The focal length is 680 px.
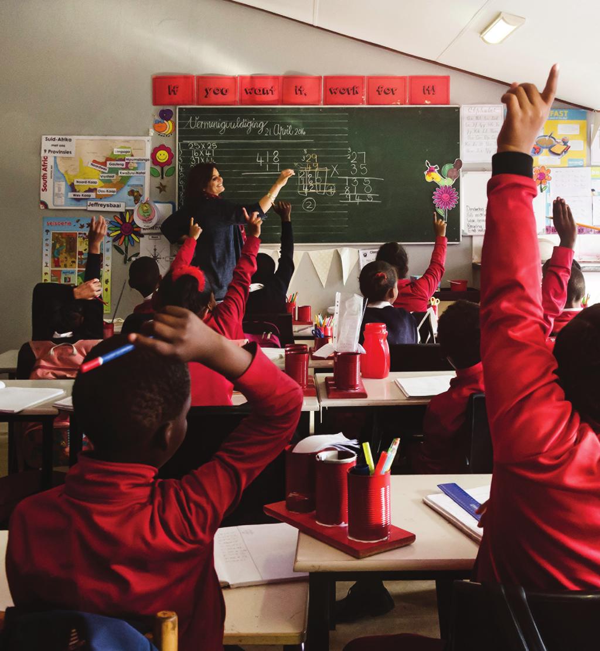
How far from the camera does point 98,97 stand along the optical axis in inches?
218

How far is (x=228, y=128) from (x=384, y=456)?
15.4ft

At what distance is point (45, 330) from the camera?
3707 mm

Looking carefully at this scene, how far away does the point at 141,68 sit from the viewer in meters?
5.52

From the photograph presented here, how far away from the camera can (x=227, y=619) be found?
110 centimetres

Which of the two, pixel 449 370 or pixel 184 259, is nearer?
pixel 449 370

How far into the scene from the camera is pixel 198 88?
18.0 ft

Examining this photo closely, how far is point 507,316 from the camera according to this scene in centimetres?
89

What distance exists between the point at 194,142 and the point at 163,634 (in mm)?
5160

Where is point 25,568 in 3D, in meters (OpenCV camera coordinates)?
(-0.38, 0.34, 0.95)

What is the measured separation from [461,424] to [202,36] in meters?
4.45

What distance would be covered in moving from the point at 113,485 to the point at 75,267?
196 inches

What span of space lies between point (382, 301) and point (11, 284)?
365 cm

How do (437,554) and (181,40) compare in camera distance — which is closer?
(437,554)

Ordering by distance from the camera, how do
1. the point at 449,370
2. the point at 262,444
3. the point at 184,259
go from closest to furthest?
the point at 262,444, the point at 449,370, the point at 184,259

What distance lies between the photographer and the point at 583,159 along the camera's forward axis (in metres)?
5.56

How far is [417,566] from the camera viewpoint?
117 centimetres

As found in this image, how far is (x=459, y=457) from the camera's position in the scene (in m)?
2.21

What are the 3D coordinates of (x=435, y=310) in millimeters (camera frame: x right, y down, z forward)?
(887, -98, 4465)

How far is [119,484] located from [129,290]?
481 cm

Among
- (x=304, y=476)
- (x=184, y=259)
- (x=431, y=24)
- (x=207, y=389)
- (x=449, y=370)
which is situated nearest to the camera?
(x=304, y=476)

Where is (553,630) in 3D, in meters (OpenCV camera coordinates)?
(0.29, 0.35, 0.78)

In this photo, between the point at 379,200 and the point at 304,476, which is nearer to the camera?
the point at 304,476
